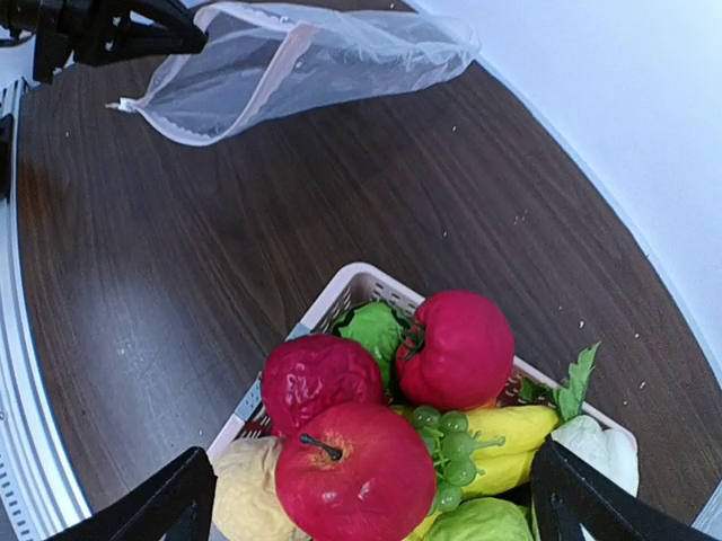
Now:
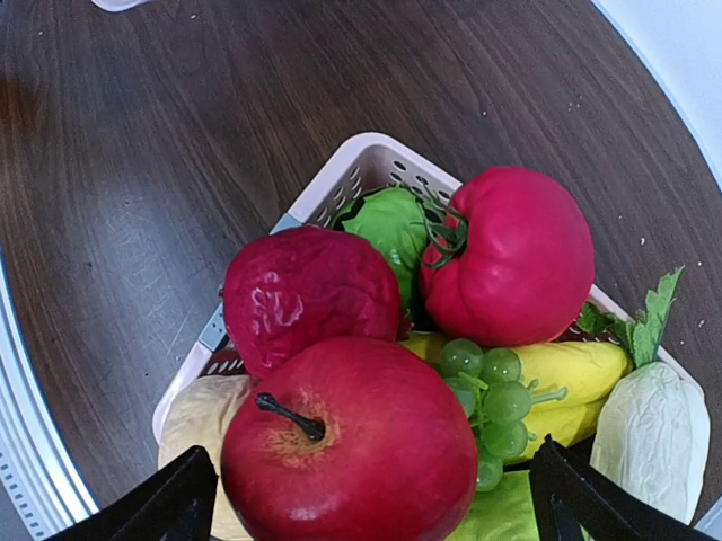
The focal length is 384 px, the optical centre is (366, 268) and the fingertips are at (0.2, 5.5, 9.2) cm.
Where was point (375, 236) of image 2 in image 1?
[363, 338]
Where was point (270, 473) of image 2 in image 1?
[312, 476]
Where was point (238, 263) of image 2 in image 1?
[275, 357]
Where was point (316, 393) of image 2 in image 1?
[336, 432]
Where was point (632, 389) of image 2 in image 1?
[558, 435]
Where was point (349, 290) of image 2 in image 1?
[349, 375]
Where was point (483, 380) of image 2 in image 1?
[441, 431]
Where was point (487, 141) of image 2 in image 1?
[447, 257]
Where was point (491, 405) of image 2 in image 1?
[447, 448]
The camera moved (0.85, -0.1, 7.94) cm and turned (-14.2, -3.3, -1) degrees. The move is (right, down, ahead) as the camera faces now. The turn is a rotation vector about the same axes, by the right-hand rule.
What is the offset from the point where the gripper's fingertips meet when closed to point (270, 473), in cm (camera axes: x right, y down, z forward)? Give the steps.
Match in image 1: (312, 476)
Lens distortion: too large to triangulate
Depth ≈ 8.1 cm
Right of the camera ≈ -2.3 cm
Down from the camera ≈ 5.0 cm
From the fingertips = (right, down, depth) - fingertips = (-2.3, 5.0, 8.1) - (0.2, 5.5, 9.2) = (-2.5, -0.5, -1.1) cm
Between the fingers? maybe
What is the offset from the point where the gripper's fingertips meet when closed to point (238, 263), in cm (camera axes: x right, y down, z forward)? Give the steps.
Match in image 1: (275, 357)
Lens distortion: small
Corrected for the turn = (275, 357) rotated by (14.2, 3.3, 1) degrees = (299, 258)
Shift in x = 299 - 238 = 61 px
Pixels from centre = 299 - 366 = -67 px
Depth = (focal length · move right - pixels from centre · move ahead) / shift = (384 · 0.85 - (-67) · 7.94) / 61 = (326.4 - (-531.98)) / 61 = 858.38 / 61 = 14.1 cm
Right of the camera ≈ -4.9 cm
Down from the camera ≈ -0.2 cm
From the fingertips = (right, down, depth) - fingertips = (-4.9, -0.2, 14.1) - (0.2, 5.5, 9.2) = (-5.1, -5.7, 4.9) cm
Between the fingers? no
